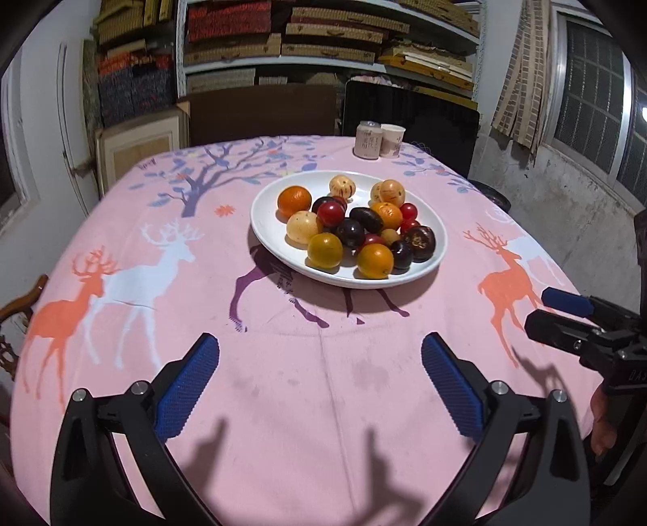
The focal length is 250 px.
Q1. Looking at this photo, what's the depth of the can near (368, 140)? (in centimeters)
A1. roughly 54.1 cm

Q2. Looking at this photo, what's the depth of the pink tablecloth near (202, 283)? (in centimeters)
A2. roughly 24.9 cm

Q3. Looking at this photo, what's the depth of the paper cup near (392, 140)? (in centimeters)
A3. roughly 56.1 cm

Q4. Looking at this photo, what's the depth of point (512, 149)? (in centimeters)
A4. roughly 114.1 cm

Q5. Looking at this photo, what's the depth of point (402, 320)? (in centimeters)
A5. roughly 23.7 cm

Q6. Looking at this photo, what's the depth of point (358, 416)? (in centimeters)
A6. roughly 16.5 cm

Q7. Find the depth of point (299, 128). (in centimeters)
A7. roughly 126.2 cm

